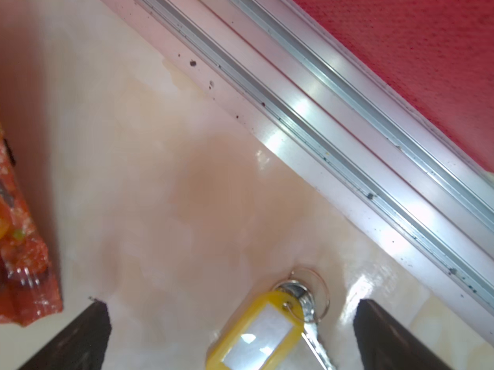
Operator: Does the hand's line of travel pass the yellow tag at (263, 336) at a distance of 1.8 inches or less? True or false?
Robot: True.
